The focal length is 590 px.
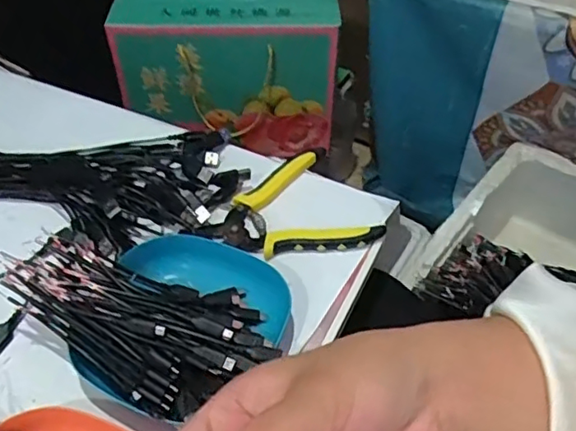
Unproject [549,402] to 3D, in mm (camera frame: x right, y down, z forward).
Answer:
(122, 87, 276)

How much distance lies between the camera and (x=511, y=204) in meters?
0.899

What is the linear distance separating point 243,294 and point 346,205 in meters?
0.141

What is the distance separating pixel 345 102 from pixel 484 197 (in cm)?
38.9

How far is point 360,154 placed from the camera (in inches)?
51.79

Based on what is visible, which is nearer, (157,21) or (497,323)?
(497,323)

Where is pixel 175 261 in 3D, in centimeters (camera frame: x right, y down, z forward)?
(-8.7, 3.6, 45.7)

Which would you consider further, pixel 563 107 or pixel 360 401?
pixel 563 107

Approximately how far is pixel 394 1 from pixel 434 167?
0.298 meters

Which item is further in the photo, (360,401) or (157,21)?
(157,21)

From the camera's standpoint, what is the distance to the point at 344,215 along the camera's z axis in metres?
0.541

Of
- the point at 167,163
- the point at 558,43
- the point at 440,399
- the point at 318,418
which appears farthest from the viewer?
the point at 558,43

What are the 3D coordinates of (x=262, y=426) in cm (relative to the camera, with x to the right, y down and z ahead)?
(-0.9, 7.3, 20.3)

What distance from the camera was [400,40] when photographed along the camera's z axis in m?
0.828

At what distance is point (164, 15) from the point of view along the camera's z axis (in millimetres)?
836

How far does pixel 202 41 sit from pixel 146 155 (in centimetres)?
33.1

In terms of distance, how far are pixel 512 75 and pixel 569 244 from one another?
0.291 metres

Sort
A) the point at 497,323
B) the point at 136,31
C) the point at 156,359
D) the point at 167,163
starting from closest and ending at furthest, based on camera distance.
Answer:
the point at 497,323 < the point at 156,359 < the point at 167,163 < the point at 136,31

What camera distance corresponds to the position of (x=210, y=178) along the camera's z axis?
51.7 centimetres

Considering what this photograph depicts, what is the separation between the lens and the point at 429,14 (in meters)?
0.766

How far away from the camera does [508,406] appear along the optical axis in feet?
0.870

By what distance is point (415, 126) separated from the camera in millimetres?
933

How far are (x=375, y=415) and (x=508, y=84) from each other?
0.696 m
